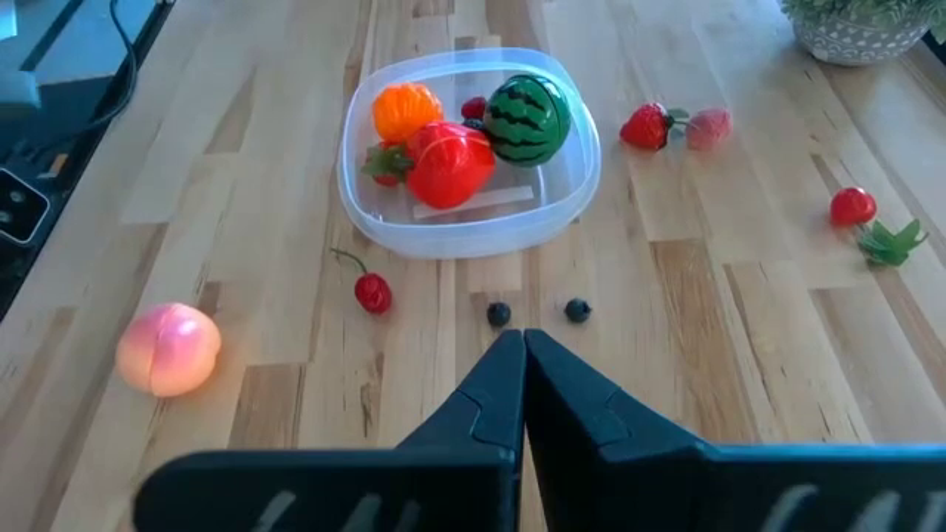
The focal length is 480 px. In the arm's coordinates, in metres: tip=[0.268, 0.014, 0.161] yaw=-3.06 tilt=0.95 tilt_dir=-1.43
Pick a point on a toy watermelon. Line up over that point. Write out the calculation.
Toy watermelon: pixel (526, 120)
Spot straight below the gripper: (529, 484)
Gap right in the image ≈ 0.008 m
Gap up in the image ≈ 0.211 m
Image right, in the arm's axes = (cos(yaw), sin(yaw)) = (cos(-3.06), sin(-3.06)) = (-0.997, -0.082)
Image up, in the arm's axes = (-sin(yaw), cos(yaw)) = (0.082, -0.997)
Move = gap right · image right + gap up · image up = 0.008 · (-0.997, -0.082) + 0.211 · (0.082, -0.997) = (0.009, -0.211) m
New position = tip + move = (0.268, 0.014) + (0.009, -0.211) = (0.277, -0.197) m
Length of the move = √(0.009² + (-0.211)²) = 0.211 m
Lined up before moving (within 0.02 m)? 0.211 ≥ 0.02, so no
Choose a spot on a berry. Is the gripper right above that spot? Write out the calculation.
Berry: pixel (577, 309)
Spot straight below the gripper: (529, 484)
Gap right in the image ≈ 0.033 m
Gap up in the image ≈ 0.100 m
Image right, in the arm's axes = (cos(yaw), sin(yaw)) = (cos(-3.06), sin(-3.06)) = (-0.997, -0.082)
Image up, in the arm's axes = (-sin(yaw), cos(yaw)) = (0.082, -0.997)
Move = gap right · image right + gap up · image up = 0.033 · (-0.997, -0.082) + 0.100 · (0.082, -0.997) = (-0.025, -0.102) m
New position = tip + move = (0.268, 0.014) + (-0.025, -0.102) = (0.243, -0.088) m
Length of the move = √((-0.025)² + (-0.102)²) = 0.105 m
Lined up (within 0.02 m)? 0.105 ≥ 0.02, so no
